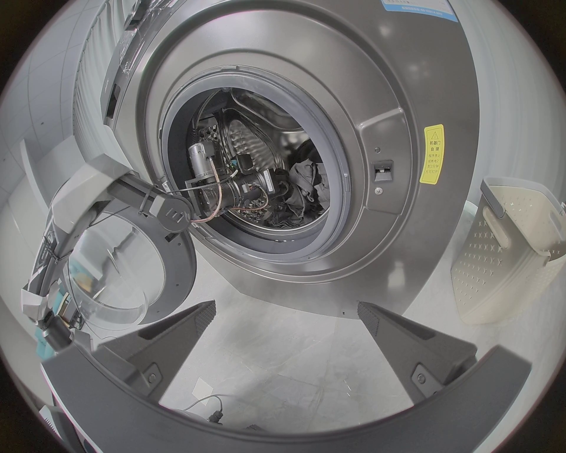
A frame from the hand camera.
1. is pixel (290,365) behind pixel (195,214) depth-wise
A: Yes B: No
A: Yes
2. Who's farther from the camera here, pixel (223,328) or pixel (330,310)?
A: pixel (223,328) B: pixel (330,310)
A: pixel (223,328)
3. I'd like the distance from the camera to pixel (393,277).
A: 0.214 metres B: 0.109 metres C: 0.422 metres
A: 0.214 metres
4. Which one is more in the foreground, pixel (160,164) or pixel (402,190)?
A: pixel (160,164) B: pixel (402,190)
B: pixel (402,190)
